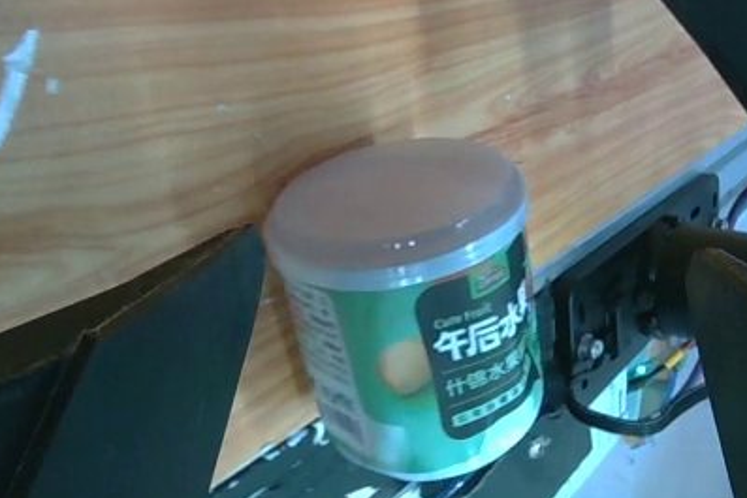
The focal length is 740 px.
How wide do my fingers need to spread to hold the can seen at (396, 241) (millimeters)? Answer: Approx. 60 millimeters.
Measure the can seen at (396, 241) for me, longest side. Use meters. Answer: Approx. 0.091 meters.
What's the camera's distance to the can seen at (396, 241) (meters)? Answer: Approx. 0.166 meters.
